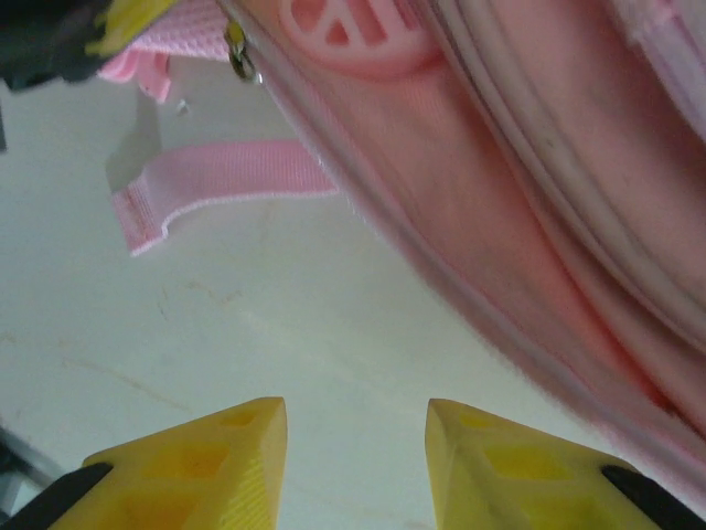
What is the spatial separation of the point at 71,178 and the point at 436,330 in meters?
0.158

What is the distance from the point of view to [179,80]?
0.162 metres

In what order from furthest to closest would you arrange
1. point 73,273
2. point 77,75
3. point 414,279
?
point 73,273 → point 414,279 → point 77,75

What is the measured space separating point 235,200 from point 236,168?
12 millimetres

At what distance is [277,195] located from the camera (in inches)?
6.14

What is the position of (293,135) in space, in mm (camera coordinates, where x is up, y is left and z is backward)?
(46, 20, -154)

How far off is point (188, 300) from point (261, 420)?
0.334 ft

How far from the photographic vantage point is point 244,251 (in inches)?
6.38

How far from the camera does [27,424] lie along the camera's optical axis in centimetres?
19.1

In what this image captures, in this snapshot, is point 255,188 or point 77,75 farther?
point 255,188

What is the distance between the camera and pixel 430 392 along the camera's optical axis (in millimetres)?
152

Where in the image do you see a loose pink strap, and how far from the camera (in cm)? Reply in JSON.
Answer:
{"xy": [221, 182], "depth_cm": 15.5}

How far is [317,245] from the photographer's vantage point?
156 mm

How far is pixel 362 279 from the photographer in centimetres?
15.3

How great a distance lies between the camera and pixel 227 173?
15.5 cm

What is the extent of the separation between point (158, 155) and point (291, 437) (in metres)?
0.119

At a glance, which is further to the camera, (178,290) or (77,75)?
(178,290)

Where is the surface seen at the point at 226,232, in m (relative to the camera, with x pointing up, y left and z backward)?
(0.012, 0.046, -0.163)
